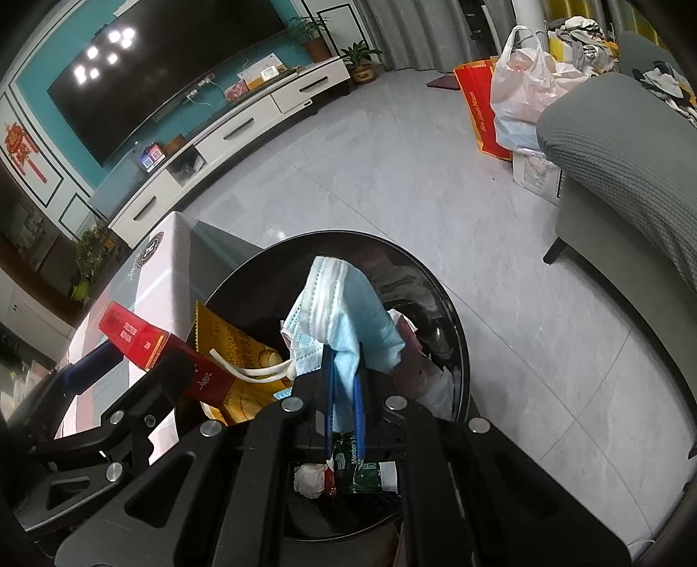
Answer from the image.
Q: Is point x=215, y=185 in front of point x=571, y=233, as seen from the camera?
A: No.
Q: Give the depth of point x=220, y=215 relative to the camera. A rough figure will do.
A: 130 cm.
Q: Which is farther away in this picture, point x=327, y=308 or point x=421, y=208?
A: Point x=421, y=208.
